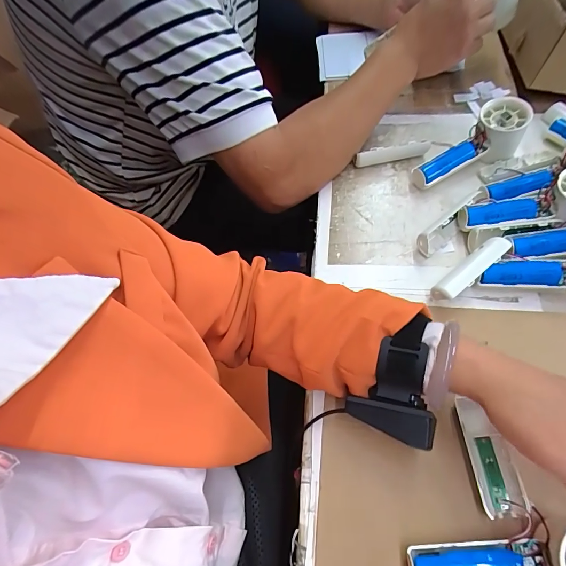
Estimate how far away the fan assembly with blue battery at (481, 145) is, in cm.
44.9
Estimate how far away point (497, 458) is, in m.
0.290
